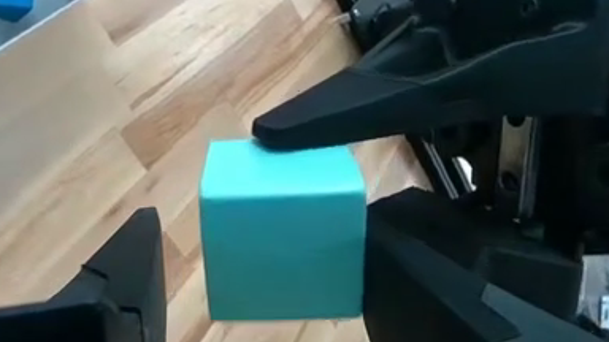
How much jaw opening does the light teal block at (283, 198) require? 0.032 m
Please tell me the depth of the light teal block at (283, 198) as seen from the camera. 0.100 m
